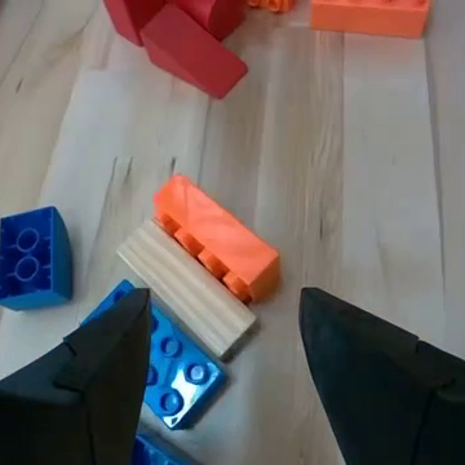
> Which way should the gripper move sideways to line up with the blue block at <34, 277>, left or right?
left
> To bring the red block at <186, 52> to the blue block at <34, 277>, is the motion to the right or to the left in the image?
left
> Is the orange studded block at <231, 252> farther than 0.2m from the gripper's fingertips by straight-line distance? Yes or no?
no
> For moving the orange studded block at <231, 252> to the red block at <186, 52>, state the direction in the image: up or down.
up
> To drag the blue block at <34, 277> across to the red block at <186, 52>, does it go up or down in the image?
up
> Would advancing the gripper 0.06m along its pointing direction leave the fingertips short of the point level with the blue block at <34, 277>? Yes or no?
yes
